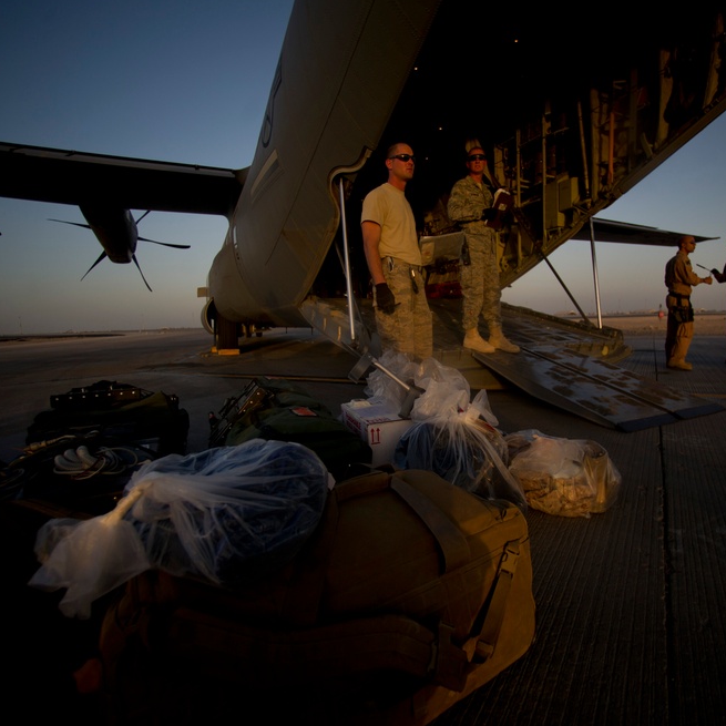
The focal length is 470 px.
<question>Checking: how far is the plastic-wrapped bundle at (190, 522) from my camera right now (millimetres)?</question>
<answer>1019mm, roughly.</answer>
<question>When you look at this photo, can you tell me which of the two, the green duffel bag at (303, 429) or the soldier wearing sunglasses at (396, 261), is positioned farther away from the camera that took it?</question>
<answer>The soldier wearing sunglasses, I'd say.</answer>
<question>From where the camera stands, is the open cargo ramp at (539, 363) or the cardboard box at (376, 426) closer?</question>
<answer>The cardboard box is closest.</answer>
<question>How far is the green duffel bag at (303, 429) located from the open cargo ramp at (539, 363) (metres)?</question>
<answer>Straight line: 2.050m.</answer>
